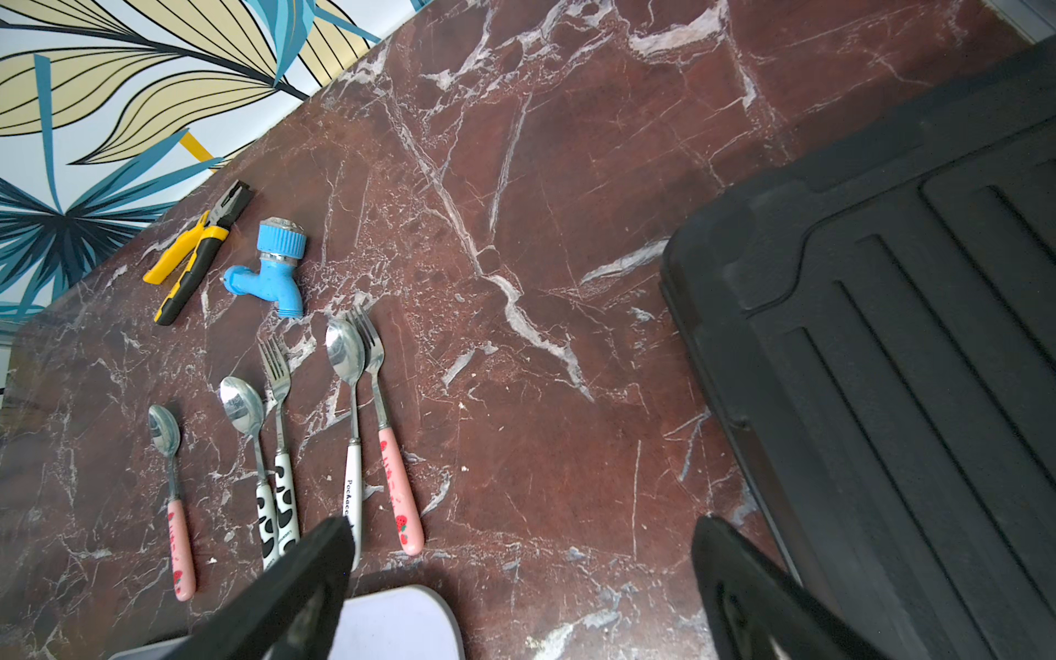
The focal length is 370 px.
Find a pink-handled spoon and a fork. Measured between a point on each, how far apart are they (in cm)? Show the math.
Pink-handled spoon: pixel (163, 422), depth ≈ 37.2 cm
Fork: pixel (408, 523), depth ≈ 25.1 cm
Difference across the image ≈ 28.6 cm
Depth difference = 37.2 − 25.1 = 12.1 cm
Distance = √(difference across the image² + depth difference²) = √(28.6² + 12.1²) = 31.1 cm
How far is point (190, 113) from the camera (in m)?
0.43
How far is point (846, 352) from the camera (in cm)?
12.9
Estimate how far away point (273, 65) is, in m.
0.41
